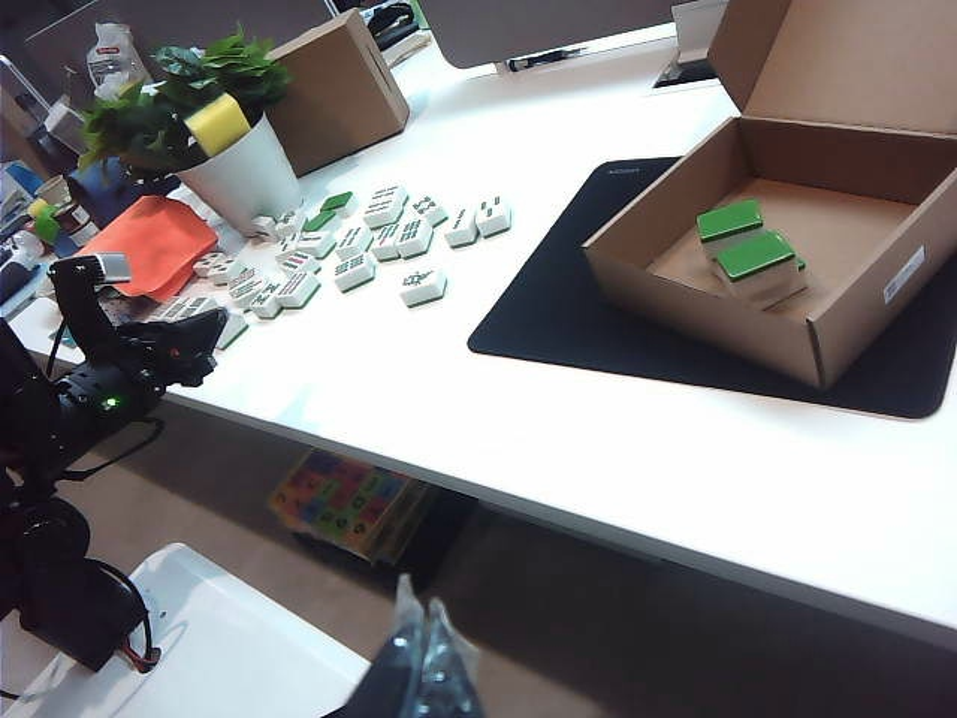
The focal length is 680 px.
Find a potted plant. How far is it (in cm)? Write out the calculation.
Pixel: (248, 175)
Edges: (184, 180), (242, 34)
Apparent size = √((242 - 184)² + (180 - 34)²) = 157 px
Physical size ≈ 23.2 cm
Distance from the camera = focal length × physical size / apparent size = 680 × 23.2 / 157 = 100.5 cm
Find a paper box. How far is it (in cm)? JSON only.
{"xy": [778, 241], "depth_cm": 47.0}
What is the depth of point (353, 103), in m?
1.08
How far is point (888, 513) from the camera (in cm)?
35.7
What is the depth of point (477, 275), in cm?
69.7
